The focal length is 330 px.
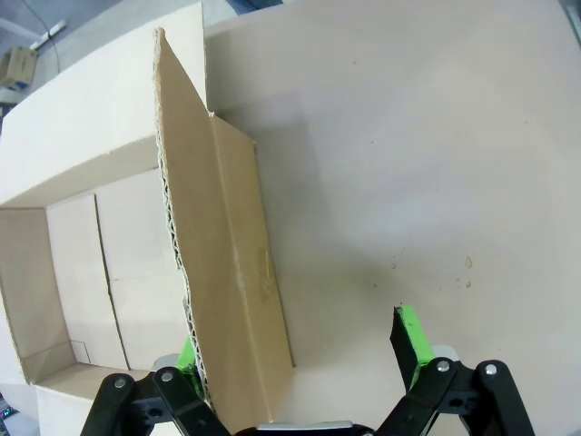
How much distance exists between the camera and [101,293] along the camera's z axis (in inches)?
14.85

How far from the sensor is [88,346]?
391mm

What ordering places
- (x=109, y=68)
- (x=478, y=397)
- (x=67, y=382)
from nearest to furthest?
1. (x=478, y=397)
2. (x=109, y=68)
3. (x=67, y=382)

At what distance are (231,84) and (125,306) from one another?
0.30 meters

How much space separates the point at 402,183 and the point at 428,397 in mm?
244

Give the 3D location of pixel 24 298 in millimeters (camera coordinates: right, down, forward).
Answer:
(-366, 99, 335)

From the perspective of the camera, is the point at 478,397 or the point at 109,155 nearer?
the point at 478,397

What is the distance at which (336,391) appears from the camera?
0.32 meters

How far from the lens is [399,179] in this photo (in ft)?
0.98

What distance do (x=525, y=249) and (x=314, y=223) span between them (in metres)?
0.22

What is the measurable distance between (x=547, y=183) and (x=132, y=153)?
41.6 centimetres

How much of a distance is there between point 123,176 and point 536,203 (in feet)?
1.50

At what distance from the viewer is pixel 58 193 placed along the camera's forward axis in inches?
13.74

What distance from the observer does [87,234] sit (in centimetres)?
37.7

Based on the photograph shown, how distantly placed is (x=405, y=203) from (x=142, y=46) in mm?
293

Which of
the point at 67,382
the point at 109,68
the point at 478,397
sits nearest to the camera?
the point at 478,397

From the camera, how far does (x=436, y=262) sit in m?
0.30

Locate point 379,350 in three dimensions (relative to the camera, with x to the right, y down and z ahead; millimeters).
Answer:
(90, 127, 312)

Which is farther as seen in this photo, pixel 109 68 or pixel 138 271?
pixel 138 271

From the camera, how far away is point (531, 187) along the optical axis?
10.65 inches

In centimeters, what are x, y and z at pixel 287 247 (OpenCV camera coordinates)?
(-0.4, 2.1, 32.6)

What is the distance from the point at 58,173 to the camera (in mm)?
269
